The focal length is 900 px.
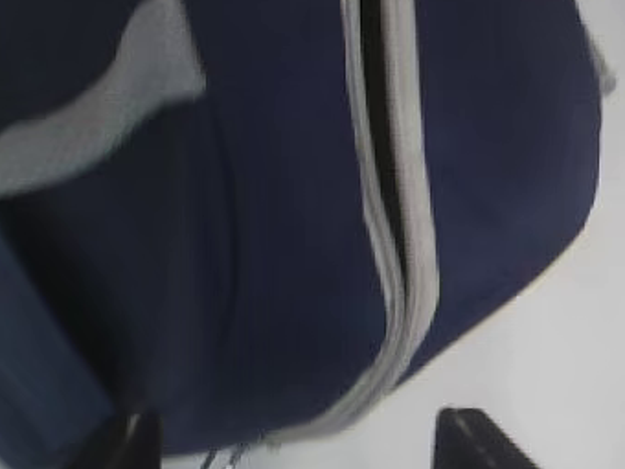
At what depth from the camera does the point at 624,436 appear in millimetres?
481

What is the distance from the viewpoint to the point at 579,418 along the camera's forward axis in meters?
0.470

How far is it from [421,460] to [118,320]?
23.7 centimetres

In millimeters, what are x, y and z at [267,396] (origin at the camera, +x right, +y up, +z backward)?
(-10, -37, -209)

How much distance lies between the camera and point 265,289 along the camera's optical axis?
0.629 feet

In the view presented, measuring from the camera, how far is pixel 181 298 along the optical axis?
0.649 feet

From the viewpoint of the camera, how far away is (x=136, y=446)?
103 mm

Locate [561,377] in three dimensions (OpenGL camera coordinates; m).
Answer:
(0.128, -0.074, -0.470)

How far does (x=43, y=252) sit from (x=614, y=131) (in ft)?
1.266

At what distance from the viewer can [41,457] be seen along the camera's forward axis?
301 mm

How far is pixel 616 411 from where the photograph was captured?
0.483m

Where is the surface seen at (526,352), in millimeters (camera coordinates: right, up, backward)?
(108, -60, -463)

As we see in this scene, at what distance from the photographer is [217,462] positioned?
373mm

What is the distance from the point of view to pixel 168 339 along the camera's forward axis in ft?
0.679

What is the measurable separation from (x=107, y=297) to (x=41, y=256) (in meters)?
0.027
